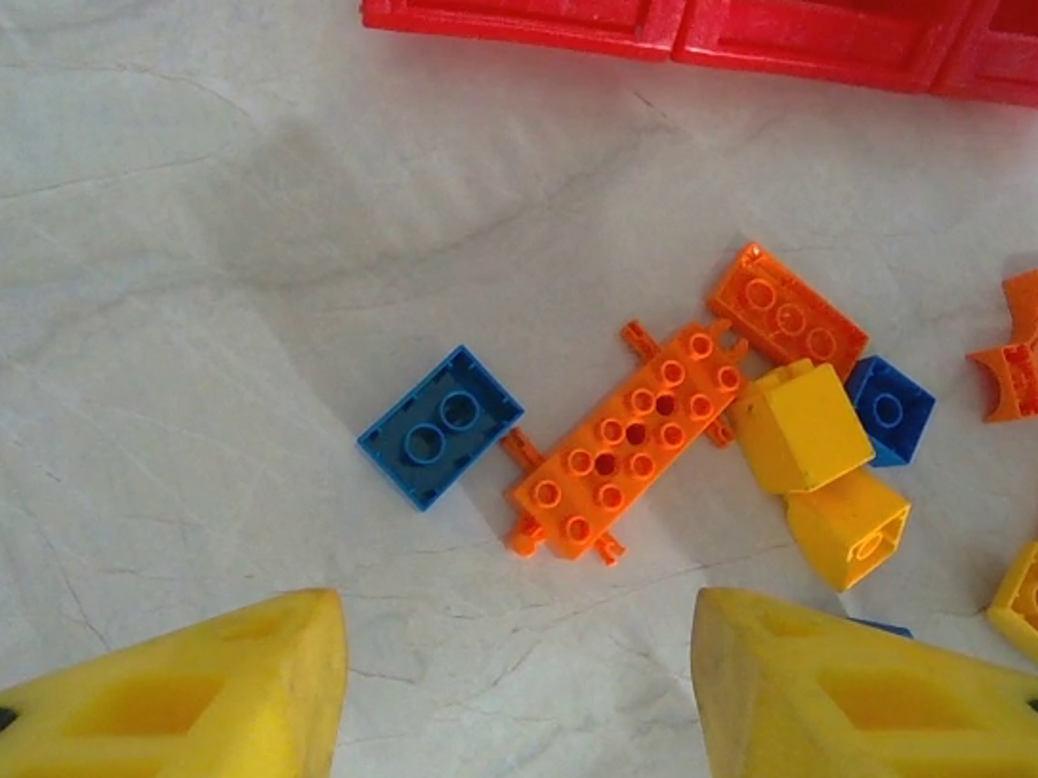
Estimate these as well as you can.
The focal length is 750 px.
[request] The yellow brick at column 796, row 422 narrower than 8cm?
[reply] Yes.
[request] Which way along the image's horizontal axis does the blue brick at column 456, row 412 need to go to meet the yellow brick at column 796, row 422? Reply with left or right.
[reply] right
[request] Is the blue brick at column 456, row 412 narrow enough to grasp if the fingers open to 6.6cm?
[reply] Yes.
